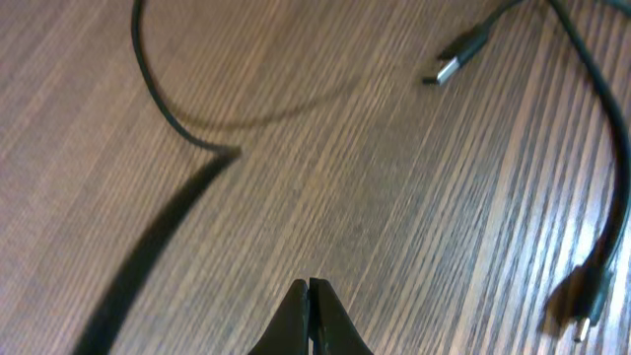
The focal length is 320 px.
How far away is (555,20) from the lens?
149 millimetres

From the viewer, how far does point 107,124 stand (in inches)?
6.30

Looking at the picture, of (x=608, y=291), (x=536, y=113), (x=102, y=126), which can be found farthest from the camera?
(x=102, y=126)

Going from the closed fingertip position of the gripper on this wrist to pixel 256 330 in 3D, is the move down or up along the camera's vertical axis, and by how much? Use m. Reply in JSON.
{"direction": "down", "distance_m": 0.027}

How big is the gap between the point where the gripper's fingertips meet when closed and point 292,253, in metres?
0.04

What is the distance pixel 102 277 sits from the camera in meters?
0.14

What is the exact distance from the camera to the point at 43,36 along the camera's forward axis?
0.18 meters

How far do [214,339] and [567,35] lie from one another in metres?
0.20

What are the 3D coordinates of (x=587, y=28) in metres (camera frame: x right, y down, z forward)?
(0.127, -0.068, 0.146)

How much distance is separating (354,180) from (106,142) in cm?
12.3

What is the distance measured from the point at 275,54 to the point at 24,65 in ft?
0.47

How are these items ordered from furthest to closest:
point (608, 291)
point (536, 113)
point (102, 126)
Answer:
point (102, 126)
point (536, 113)
point (608, 291)

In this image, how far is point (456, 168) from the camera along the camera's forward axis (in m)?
0.14

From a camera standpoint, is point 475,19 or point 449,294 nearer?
point 449,294

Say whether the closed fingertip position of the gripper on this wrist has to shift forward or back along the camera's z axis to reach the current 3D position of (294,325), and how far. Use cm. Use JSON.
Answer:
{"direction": "back", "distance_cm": 3.0}

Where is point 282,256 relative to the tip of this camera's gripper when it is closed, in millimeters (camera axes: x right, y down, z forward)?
(-12, -1, 39)

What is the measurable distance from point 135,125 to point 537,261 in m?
0.19

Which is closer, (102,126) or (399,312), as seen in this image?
(399,312)

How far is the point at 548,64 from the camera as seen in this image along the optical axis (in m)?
0.14

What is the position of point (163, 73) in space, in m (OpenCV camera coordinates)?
(-0.077, -0.053, 0.165)

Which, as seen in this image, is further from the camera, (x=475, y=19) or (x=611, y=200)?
(x=475, y=19)

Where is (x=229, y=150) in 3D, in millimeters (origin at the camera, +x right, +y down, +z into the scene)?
(-39, -12, 149)

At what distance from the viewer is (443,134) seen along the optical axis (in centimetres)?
14.0

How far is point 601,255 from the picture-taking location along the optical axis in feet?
0.40

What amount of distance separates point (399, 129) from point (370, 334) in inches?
3.38

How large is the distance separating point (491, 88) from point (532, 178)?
0.04m

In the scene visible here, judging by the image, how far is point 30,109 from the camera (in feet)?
0.55
